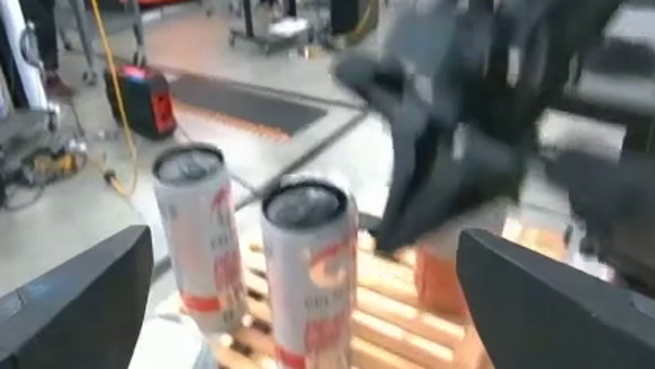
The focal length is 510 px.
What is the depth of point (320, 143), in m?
2.911
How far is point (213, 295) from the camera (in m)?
0.402
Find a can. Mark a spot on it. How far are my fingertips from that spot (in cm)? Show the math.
Where the fingertips would meet: pixel (306, 249), depth ≈ 11.0 cm
Can: pixel (190, 171), depth ≈ 36.8 cm
Forward = object depth - fingertip depth = 36.8 - 11.0 = 25.8 cm
Right of the fingertips ≈ -6.0 cm
Down from the fingertips ≈ -1.1 cm
Straight-line distance = sqrt(forward^2 + right^2 + down^2) = sqrt(25.8^2 + (-6.0)^2 + (-1.1)^2) = 26.5 cm
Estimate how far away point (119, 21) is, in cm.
470.8
